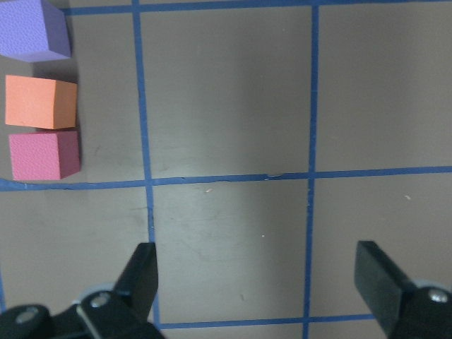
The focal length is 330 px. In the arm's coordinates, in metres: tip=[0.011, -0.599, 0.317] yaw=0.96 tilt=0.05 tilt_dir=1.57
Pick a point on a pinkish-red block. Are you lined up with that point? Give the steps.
Pinkish-red block: pixel (43, 155)
Going straight down, the gripper lands at: (235, 155)
Error right in the image ≈ -0.247 m
Error up in the image ≈ 0.013 m
Image right, in the arm's axes = (cos(yaw), sin(yaw)) = (cos(0.96), sin(0.96)) = (0.574, 0.819)
Image up, in the arm's axes = (-sin(yaw), cos(yaw)) = (-0.819, 0.574)
Move = error right × image right + error up × image up = -0.247 × (0.574, 0.819) + 0.013 × (-0.819, 0.574) = (-0.152, -0.195) m
Target = tip + move = (0.011, -0.599) + (-0.152, -0.195) = (-0.141, -0.794) m
Length of the move = √((-0.152)² + (-0.195)²) = 0.247 m
Lined up (within 0.02 m)? 0.247 ≥ 0.02, so no
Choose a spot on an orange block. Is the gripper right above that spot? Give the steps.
Orange block: pixel (38, 102)
Going straight down, the gripper lands at: (235, 155)
Error right in the image ≈ -0.245 m
Error up in the image ≈ 0.079 m
Image right, in the arm's axes = (cos(yaw), sin(yaw)) = (cos(0.96), sin(0.96)) = (0.574, 0.819)
Image up, in the arm's axes = (-sin(yaw), cos(yaw)) = (-0.819, 0.574)
Move = error right × image right + error up × image up = -0.245 × (0.574, 0.819) + 0.079 × (-0.819, 0.574) = (-0.205, -0.155) m
Target = tip + move = (0.011, -0.599) + (-0.205, -0.155) = (-0.194, -0.754) m
Length of the move = √((-0.205)² + (-0.155)²) = 0.257 m
Lined up (within 0.02 m)? 0.257 ≥ 0.02, so no
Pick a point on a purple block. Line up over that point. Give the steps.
Purple block: pixel (33, 30)
Going straight down, the gripper lands at: (235, 155)
Error right in the image ≈ -0.237 m
Error up in the image ≈ 0.162 m
Image right, in the arm's axes = (cos(yaw), sin(yaw)) = (cos(0.96), sin(0.96)) = (0.574, 0.819)
Image up, in the arm's axes = (-sin(yaw), cos(yaw)) = (-0.819, 0.574)
Move = error right × image right + error up × image up = -0.237 × (0.574, 0.819) + 0.162 × (-0.819, 0.574) = (-0.269, -0.101) m
Target = tip + move = (0.011, -0.599) + (-0.269, -0.101) = (-0.258, -0.700) m
Length of the move = √((-0.269)² + (-0.101)²) = 0.287 m
Lined up before the move (within 0.02 m)? 0.287 ≥ 0.02, so no
